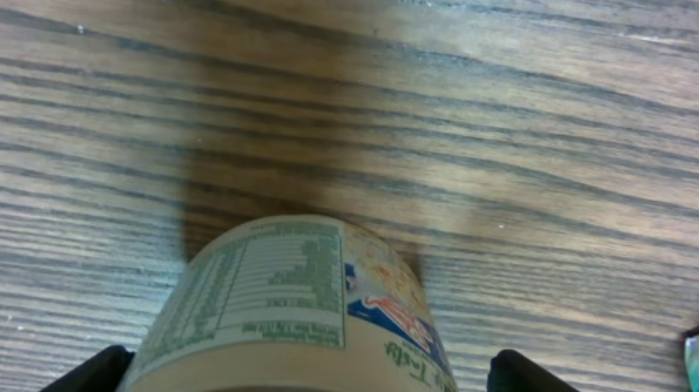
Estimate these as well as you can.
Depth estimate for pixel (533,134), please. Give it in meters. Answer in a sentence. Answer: Pixel (533,134) lies at roughly 0.107 m from the camera.
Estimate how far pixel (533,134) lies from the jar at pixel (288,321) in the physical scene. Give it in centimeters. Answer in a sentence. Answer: The distance of the jar at pixel (288,321) from pixel (533,134) is about 7.3 cm.
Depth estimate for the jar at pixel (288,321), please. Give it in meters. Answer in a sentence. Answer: The estimated depth of the jar at pixel (288,321) from the camera is 0.071 m.
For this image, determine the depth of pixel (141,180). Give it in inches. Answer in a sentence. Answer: Seen from the camera, pixel (141,180) lies at a depth of 4.2 in.
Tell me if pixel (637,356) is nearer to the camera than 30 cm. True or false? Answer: True
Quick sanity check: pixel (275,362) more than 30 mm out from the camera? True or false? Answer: True
